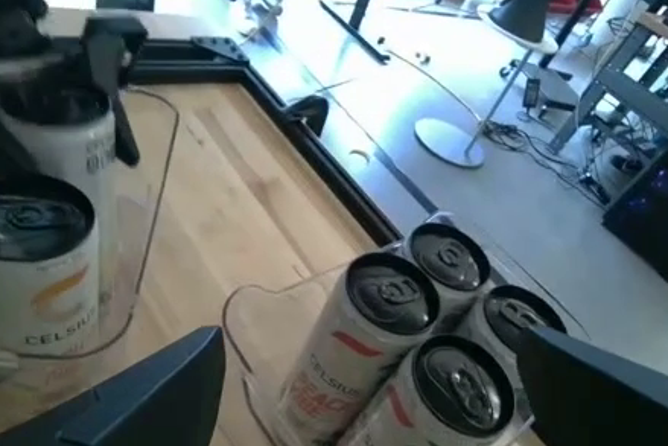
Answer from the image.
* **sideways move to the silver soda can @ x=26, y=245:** 5.5 in to the left.
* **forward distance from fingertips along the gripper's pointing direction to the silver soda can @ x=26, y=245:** 4.0 in.
